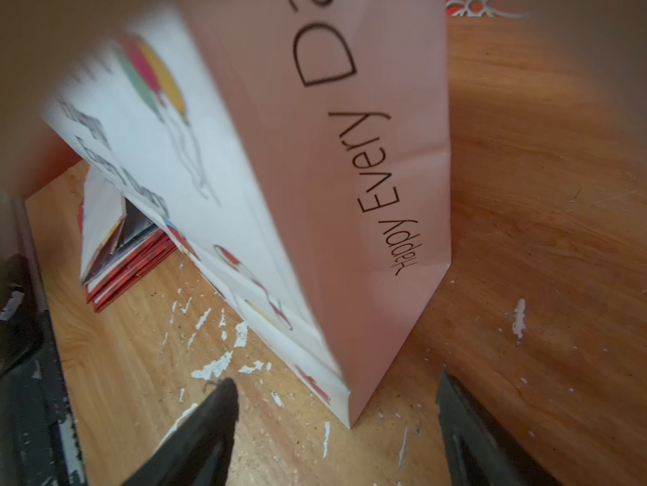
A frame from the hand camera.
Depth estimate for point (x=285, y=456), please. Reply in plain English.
Approximately 0.191 m.
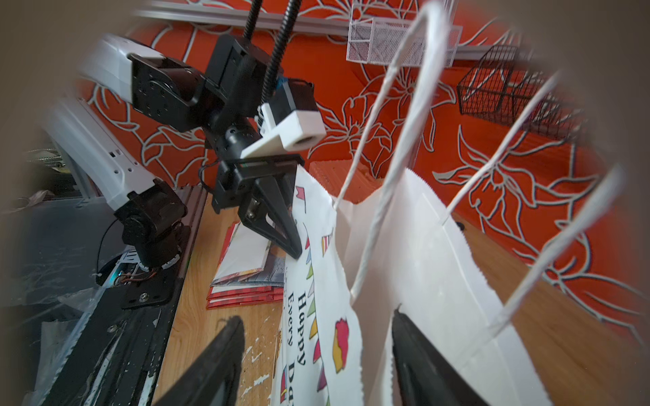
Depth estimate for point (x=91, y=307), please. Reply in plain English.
Approximately 0.367 m.
